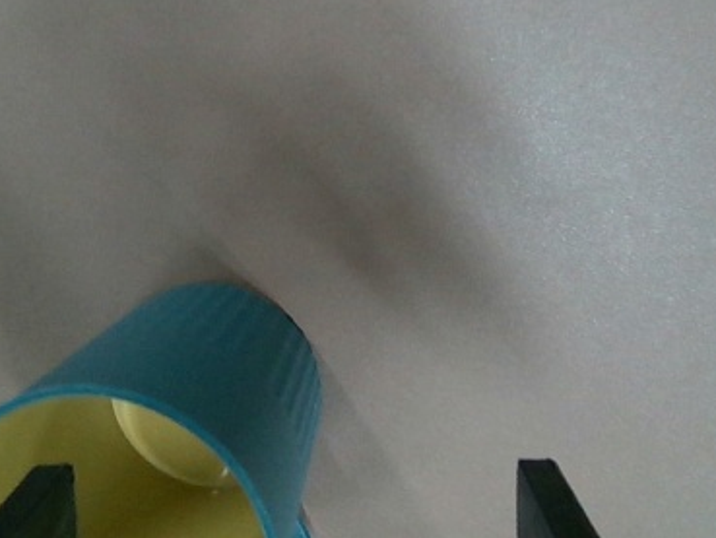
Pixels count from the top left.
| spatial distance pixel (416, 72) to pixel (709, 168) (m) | 0.091 |
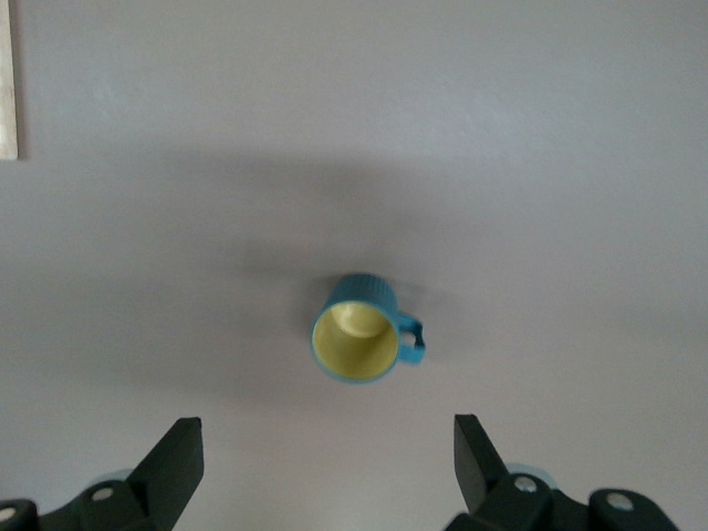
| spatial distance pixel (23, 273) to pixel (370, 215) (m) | 0.422 |
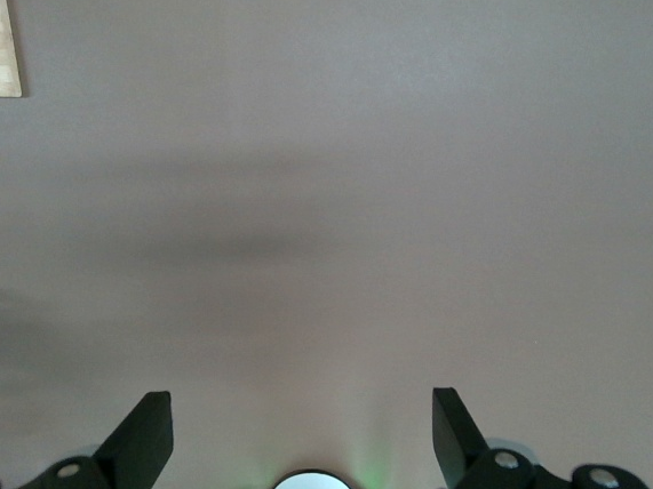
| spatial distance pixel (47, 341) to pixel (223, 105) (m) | 0.439 |
